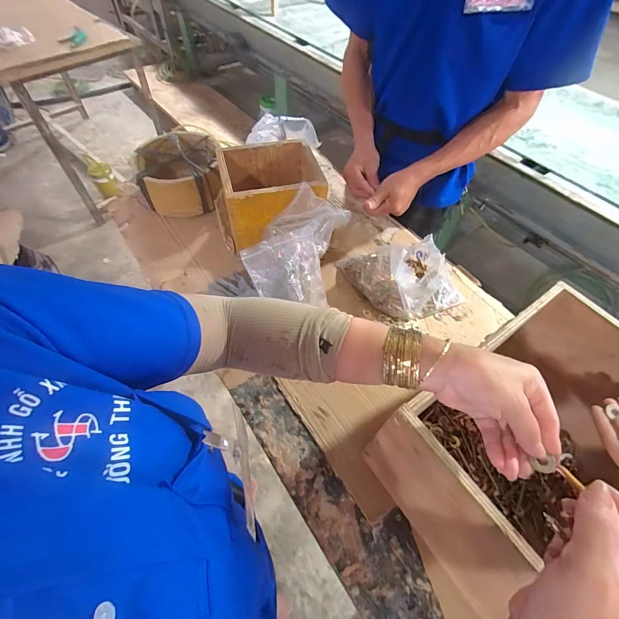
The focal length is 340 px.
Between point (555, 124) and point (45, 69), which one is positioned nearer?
point (45, 69)

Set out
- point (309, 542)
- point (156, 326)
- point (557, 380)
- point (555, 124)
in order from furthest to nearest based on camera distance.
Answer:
point (555, 124) → point (309, 542) → point (557, 380) → point (156, 326)

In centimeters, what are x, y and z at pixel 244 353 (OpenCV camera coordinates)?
(-6.3, 4.2, 32.5)

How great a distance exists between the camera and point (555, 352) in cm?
52.7

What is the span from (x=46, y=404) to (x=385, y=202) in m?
0.664

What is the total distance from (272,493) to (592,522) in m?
1.185

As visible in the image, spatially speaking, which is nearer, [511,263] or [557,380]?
[557,380]

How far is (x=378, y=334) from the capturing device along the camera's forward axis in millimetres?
306

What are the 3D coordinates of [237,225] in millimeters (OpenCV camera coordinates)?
(-151, -177, 710)

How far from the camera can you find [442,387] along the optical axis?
292mm

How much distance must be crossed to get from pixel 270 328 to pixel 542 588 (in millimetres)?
255

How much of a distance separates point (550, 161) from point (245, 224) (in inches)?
54.05

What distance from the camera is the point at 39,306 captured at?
0.205 m

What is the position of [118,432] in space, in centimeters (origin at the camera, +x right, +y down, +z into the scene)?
(-12.0, 7.7, 21.1)

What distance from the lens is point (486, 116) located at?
0.700 m

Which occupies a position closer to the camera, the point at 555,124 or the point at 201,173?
the point at 201,173

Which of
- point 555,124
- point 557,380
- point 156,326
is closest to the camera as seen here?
point 156,326

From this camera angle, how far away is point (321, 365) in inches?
12.16

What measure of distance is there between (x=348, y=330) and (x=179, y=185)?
26.60 inches

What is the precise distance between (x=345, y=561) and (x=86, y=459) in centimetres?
43.6

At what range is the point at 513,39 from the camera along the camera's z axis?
60.3 cm

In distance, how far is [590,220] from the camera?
4.192 ft

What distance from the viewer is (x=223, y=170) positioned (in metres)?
0.687
